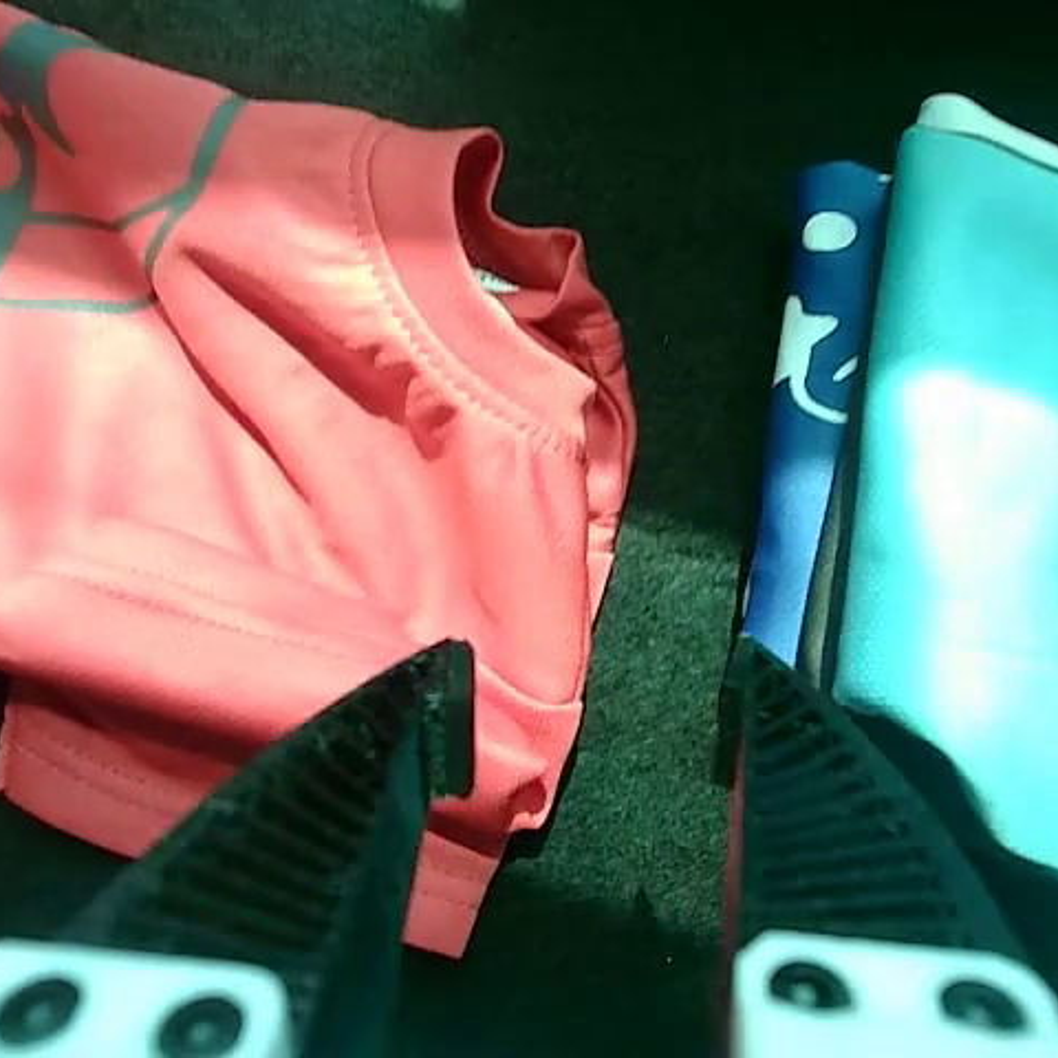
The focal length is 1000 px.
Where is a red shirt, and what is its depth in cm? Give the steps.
Pixel: (144, 441)
Edge pixels: (71, 832), (263, 101)
Apparent size = sqrt((263 - 71)**2 + (832 - 101)**2) = 756 px
Actual size ~ 17.0 cm
Distance from the camera = focal length * actual size / apparent size = 1000 * 17.0 / 756 = 22.5 cm
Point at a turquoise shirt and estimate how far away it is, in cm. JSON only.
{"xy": [1045, 488], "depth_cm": 18.6}
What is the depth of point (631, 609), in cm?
25.0
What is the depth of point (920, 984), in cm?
7.5
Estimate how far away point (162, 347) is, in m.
0.232
